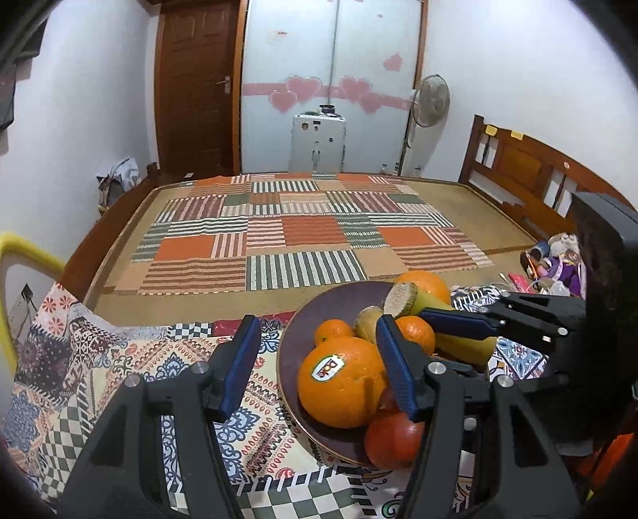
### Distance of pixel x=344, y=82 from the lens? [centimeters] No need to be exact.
160cm or so.

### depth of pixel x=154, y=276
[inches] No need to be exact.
I'd say 21in.

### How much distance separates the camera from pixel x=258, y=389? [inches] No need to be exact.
Looks like 7in.

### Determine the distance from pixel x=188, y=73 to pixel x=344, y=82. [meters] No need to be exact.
It comes to 1.54m.

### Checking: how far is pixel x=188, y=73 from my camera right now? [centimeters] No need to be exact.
Approximately 163cm.

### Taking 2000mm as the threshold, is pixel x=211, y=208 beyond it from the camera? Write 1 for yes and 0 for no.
0

